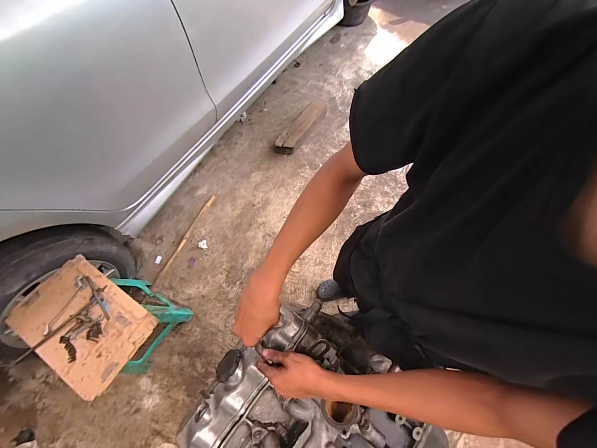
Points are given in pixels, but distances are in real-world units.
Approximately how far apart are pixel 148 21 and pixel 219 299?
1172 mm

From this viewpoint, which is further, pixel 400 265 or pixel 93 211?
pixel 93 211

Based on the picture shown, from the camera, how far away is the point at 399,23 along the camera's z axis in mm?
2156

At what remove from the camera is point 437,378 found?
1.234ft

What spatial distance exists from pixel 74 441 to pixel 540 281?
65.35 inches

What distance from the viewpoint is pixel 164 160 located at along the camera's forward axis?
43.17 inches

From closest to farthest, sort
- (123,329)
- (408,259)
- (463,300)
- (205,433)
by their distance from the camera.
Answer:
(463,300), (408,259), (205,433), (123,329)

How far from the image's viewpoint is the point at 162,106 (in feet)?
3.353

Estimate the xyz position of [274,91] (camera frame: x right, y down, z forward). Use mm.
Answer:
(-163, -890, 1780)

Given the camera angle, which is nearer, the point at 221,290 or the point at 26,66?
the point at 26,66

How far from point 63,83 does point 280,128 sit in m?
1.136

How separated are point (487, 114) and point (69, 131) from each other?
1015 mm

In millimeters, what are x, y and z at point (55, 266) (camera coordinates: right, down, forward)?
(-843, 149, 918)

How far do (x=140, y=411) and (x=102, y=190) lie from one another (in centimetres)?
97.1

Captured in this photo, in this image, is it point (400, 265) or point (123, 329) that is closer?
point (400, 265)

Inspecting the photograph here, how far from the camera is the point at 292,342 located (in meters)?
0.535

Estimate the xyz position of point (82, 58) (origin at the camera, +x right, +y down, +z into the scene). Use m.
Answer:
(-0.589, -0.451, 0.721)

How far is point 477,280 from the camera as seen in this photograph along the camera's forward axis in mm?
245

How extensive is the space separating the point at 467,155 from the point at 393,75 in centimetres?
12.9

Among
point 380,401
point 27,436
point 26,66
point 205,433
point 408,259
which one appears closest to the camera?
point 408,259

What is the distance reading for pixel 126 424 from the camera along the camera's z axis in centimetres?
114.3

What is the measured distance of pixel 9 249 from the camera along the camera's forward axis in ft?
2.788

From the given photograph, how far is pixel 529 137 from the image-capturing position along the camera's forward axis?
191 millimetres
